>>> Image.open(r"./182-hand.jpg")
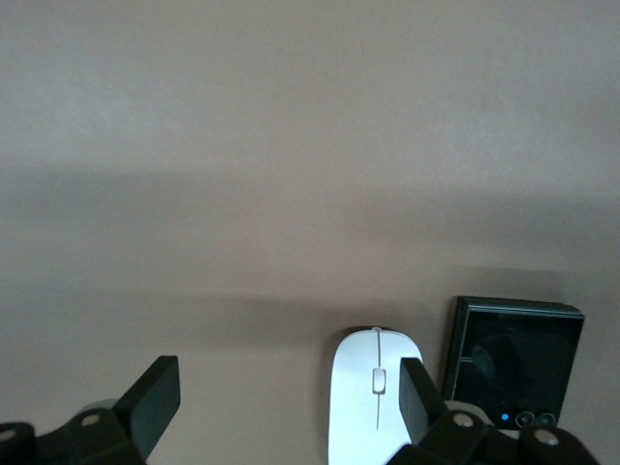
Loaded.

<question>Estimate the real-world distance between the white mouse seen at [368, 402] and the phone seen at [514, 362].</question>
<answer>94 mm</answer>
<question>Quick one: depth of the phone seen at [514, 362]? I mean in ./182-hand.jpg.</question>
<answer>230 mm</answer>
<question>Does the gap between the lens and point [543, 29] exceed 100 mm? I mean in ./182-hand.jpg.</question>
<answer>yep</answer>
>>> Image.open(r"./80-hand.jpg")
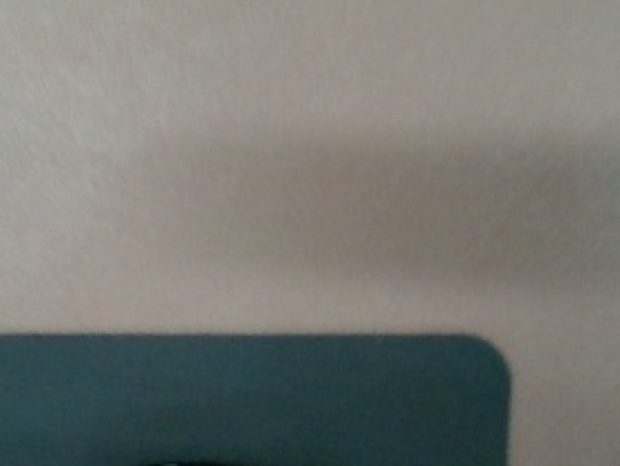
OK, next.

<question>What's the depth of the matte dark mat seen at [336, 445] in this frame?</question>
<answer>192 mm</answer>
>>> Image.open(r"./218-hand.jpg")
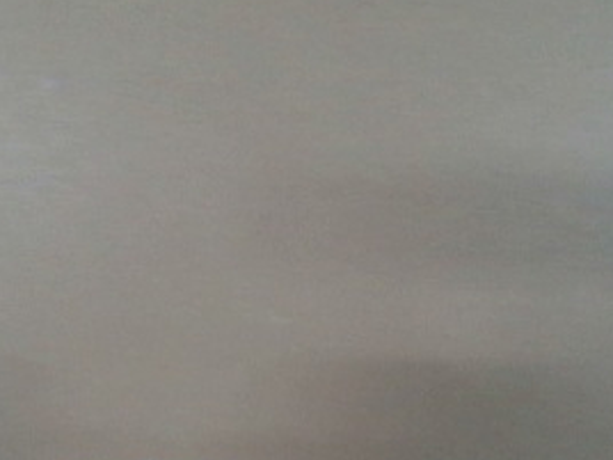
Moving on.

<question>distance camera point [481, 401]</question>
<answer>288 mm</answer>
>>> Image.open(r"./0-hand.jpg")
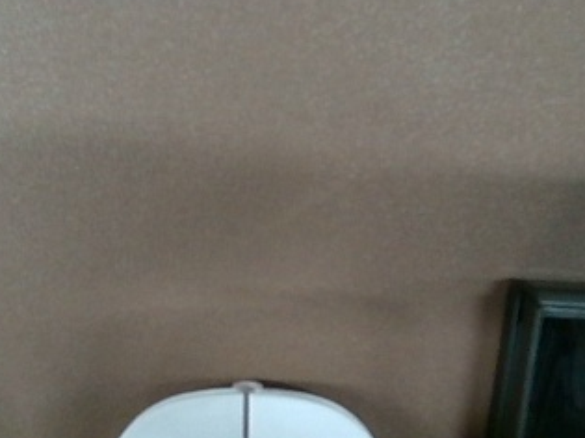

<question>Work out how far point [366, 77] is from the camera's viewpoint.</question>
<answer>132 mm</answer>
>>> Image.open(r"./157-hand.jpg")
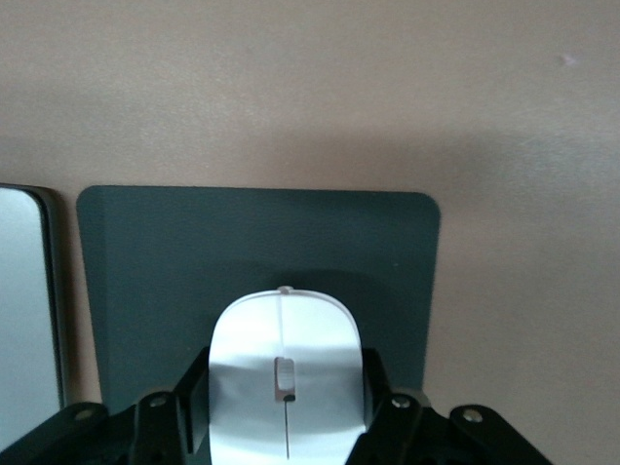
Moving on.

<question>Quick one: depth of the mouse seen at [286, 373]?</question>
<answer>128 mm</answer>
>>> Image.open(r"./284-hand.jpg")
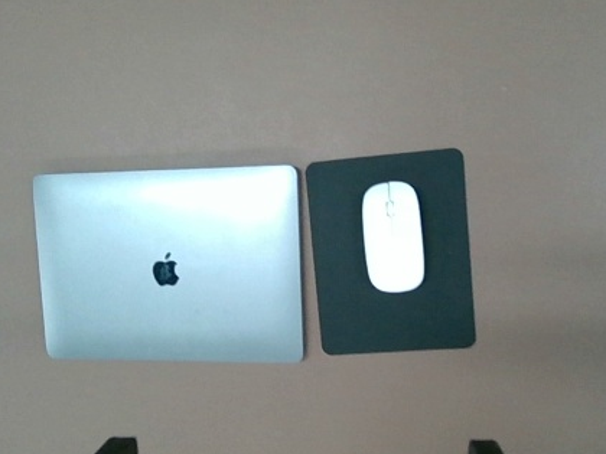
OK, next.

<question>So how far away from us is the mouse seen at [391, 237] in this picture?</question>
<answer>566 mm</answer>
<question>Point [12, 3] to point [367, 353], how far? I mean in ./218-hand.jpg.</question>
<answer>155 mm</answer>
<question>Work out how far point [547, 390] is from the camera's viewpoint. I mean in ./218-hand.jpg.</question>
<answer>289 mm</answer>
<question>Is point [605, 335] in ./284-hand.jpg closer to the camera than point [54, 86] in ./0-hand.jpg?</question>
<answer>nope</answer>
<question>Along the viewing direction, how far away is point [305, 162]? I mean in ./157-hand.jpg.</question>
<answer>162 mm</answer>
